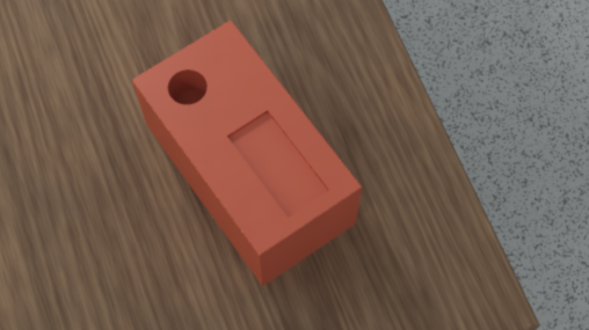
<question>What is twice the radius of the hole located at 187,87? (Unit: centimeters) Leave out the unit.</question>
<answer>2.8</answer>
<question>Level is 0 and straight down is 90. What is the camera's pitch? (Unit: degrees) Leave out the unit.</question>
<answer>67</answer>
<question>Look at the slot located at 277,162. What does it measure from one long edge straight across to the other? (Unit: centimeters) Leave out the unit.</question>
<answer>3.5</answer>
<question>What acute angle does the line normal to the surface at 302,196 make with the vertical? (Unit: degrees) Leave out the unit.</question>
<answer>0</answer>
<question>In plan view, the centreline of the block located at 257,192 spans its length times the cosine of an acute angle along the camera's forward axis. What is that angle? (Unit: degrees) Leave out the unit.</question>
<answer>35</answer>
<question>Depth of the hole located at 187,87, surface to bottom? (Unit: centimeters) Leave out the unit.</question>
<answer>3.2</answer>
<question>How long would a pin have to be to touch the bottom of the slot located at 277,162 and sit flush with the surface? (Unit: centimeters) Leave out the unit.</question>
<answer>0.4</answer>
